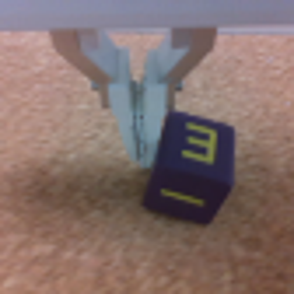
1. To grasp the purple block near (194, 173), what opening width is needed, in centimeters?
3.2 centimeters
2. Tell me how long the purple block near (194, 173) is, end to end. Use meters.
0.045 meters
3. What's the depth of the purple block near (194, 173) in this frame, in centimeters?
15.2 centimeters
